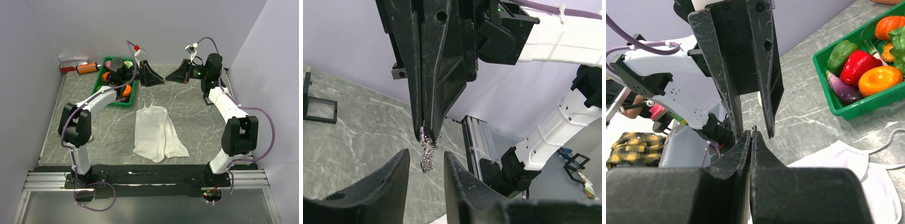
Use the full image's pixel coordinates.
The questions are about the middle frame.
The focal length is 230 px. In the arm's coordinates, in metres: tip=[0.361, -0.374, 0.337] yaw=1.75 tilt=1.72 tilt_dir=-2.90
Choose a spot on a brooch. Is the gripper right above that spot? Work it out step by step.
Brooch: at (427, 156)
Where the gripper would land: (426, 155)
Gap right in the image ≈ 0.002 m
Gap up in the image ≈ 0.001 m
Image right, in the arm's axes = (cos(yaw), sin(yaw)) = (cos(1.75), sin(1.75)) = (-0.178, 0.984)
Image up, in the arm's axes = (-sin(yaw), cos(yaw)) = (-0.984, -0.178)
Move = gap right × image right + gap up × image up = 0.002 × (-0.178, 0.984) + 0.001 × (-0.984, -0.178) = (-0.001, 0.002) m
Target = tip + move = (0.361, -0.374) + (-0.001, 0.002) = (0.360, -0.372) m
Length of the move = √((-0.001)² + 0.002²) = 0.002 m
Lined up (within 0.02 m)? 0.002 < 0.02, so yes
